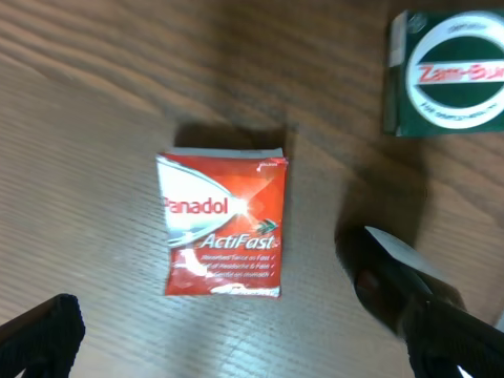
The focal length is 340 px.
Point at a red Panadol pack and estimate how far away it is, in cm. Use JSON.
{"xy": [222, 184], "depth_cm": 18.6}
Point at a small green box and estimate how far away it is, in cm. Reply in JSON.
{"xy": [457, 54], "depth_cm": 17.2}
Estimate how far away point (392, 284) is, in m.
0.151
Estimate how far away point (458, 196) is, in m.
0.214
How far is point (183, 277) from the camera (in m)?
0.196
